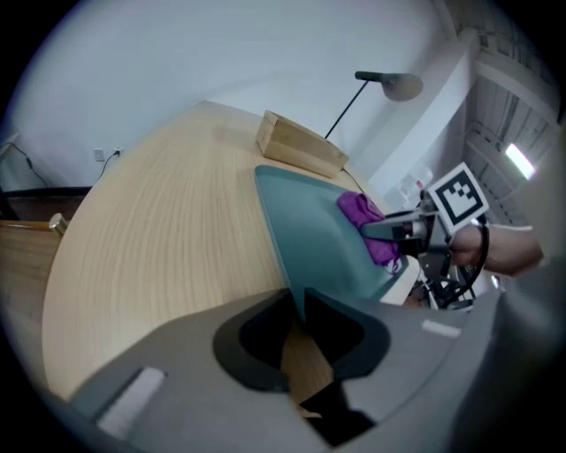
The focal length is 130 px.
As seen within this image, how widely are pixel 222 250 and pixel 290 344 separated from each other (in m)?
0.093

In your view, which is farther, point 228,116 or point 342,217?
point 228,116

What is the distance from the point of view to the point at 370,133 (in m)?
0.913

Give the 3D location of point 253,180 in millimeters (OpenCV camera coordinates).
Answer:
(-46, -66, 189)

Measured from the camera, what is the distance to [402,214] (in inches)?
7.62

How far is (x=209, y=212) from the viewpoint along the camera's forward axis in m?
0.120

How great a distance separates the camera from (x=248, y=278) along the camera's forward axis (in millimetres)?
101

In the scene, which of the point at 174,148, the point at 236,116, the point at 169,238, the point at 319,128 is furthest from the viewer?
the point at 319,128

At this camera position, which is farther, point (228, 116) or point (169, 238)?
point (228, 116)

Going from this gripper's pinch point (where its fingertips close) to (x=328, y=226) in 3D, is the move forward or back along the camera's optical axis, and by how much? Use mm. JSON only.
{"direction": "forward", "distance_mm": 85}

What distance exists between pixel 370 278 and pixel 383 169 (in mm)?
1204

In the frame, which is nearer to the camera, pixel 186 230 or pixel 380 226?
pixel 186 230

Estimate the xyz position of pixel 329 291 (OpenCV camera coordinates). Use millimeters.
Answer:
(49, 72, 132)

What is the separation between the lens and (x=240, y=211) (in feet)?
0.461

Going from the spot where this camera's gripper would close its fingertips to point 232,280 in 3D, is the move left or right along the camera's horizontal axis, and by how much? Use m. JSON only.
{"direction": "left", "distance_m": 0.048}

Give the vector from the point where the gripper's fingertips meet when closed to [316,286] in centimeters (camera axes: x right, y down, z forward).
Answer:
(2.5, 1.1, 2.0)

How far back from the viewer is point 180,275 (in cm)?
7.6

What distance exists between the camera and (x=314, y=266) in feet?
0.466

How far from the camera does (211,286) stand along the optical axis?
8.3 cm

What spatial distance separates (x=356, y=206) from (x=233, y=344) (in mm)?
250

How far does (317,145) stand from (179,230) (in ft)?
0.990

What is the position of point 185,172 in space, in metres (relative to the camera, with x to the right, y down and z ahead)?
(-0.123, -0.064, 0.136)

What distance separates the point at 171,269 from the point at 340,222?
22.9 cm

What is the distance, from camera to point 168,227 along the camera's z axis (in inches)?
3.54

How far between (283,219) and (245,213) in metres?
0.046

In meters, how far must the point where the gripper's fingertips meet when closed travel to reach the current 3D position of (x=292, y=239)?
0.055

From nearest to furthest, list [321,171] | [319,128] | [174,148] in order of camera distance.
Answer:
[174,148], [321,171], [319,128]
